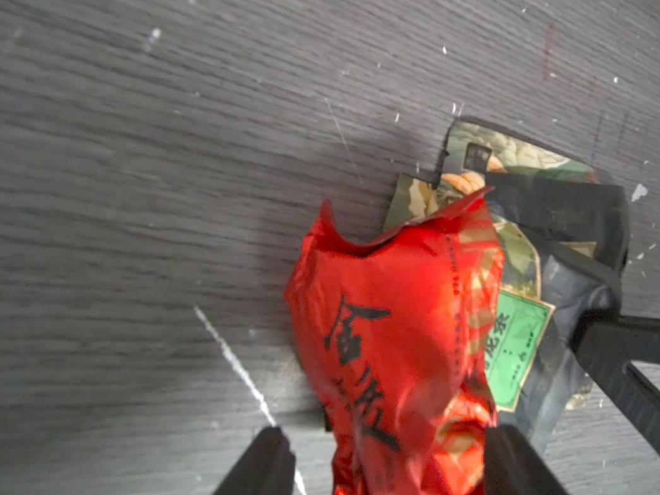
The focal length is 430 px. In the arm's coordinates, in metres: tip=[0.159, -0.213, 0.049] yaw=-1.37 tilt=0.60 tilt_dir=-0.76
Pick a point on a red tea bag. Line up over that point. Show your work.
Red tea bag: at (387, 347)
Going straight down, the gripper lands at: (377, 455)
Gap right in the picture ≈ 0.003 m
Gap up in the picture ≈ 0.023 m
Picture right, in the arm's axes = (cos(yaw), sin(yaw)) = (cos(-1.37), sin(-1.37)) = (0.199, -0.980)
Picture up, in the arm's axes = (-sin(yaw), cos(yaw)) = (0.980, 0.199)
Move = gap right × picture right + gap up × picture up = 0.003 × (0.199, -0.980) + 0.023 × (0.980, 0.199) = (0.023, 0.002) m
Goal = tip + move = (0.159, -0.213) + (0.023, 0.002) = (0.182, -0.211) m
Length of the move = √(0.023² + 0.002²) = 0.023 m
Lined up to begin with (within 0.02 m)? 0.023 ≥ 0.02, so no
